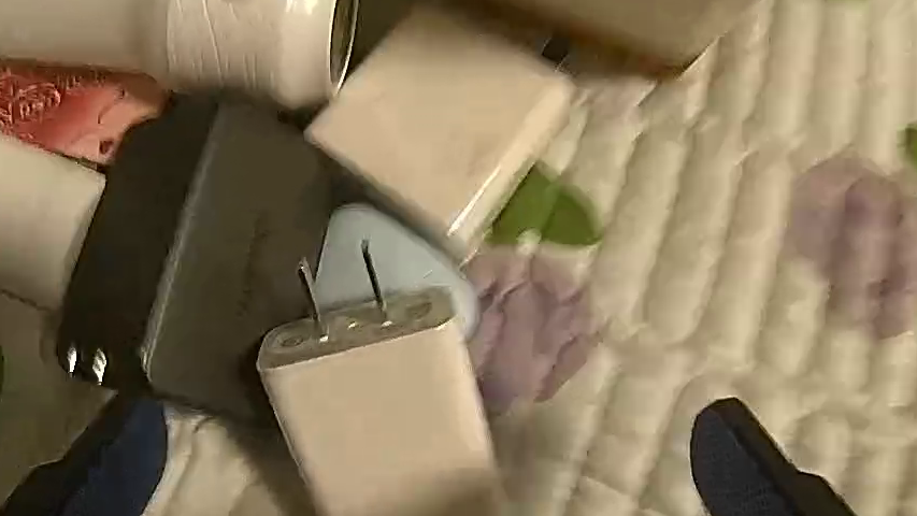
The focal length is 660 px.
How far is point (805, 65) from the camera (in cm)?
16.7
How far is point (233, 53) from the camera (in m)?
0.137
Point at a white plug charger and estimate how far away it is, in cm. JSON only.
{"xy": [380, 423], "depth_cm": 11.7}
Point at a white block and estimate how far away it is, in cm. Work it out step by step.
Pixel: (443, 123)
Edge pixels: (371, 54), (522, 173)
Size in the image = sqrt((522 - 371)**2 + (173 - 54)**2) = 192 px
Physical size ~ 4.8 cm
Distance = focal length * physical size / size in the image = 660 * 4.8 / 192 = 16.5 cm
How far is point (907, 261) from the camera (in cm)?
13.6
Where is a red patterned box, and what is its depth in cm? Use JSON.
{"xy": [44, 105], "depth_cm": 15.7}
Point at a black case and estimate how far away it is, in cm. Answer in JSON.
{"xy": [208, 262], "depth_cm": 12.2}
